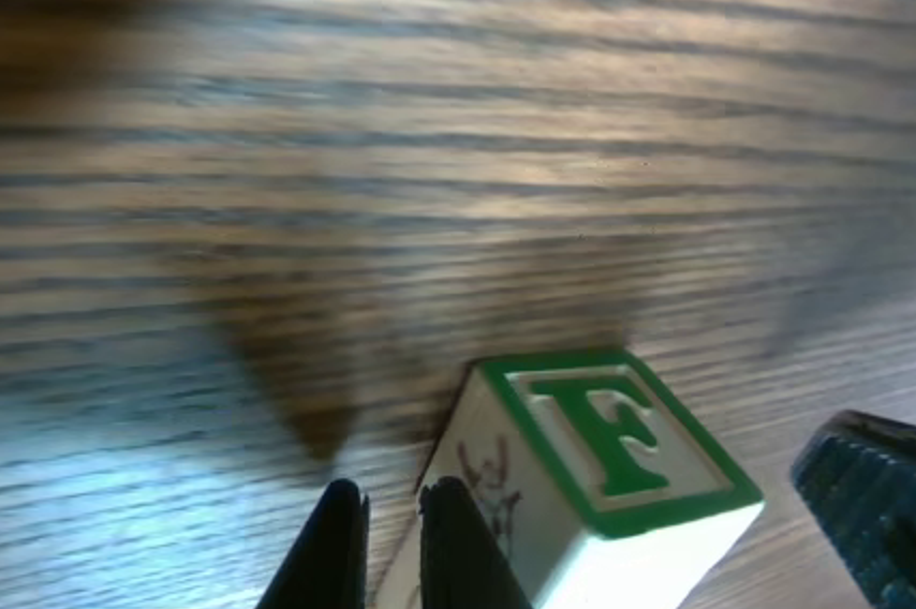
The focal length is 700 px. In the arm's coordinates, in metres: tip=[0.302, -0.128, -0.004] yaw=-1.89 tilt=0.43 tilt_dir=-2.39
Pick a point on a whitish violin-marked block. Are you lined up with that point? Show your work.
Whitish violin-marked block: at (618, 496)
Spot straight below the gripper: (357, 469)
Gap right in the image ≈ 0.024 m
Gap up in the image ≈ 0.014 m (as if seen from straight overhead; perspective puts the point's pixel below the landing spot)
Image right, in the arm's axes = (cos(yaw), sin(yaw)) = (cos(-1.89), sin(-1.89)) = (-0.314, -0.949)
Image up, in the arm's axes = (-sin(yaw), cos(yaw)) = (0.949, -0.314)
Move = gap right × image right + gap up × image up = 0.024 × (-0.314, -0.949) + 0.014 × (0.949, -0.314) = (0.006, -0.027) m
New position = tip + move = (0.302, -0.128) + (0.006, -0.027) = (0.308, -0.155) m
Distance to move = √(0.006² + (-0.027)²) = 0.028 m
Lined up (within 0.02 m)? 0.028 ≥ 0.02, so no
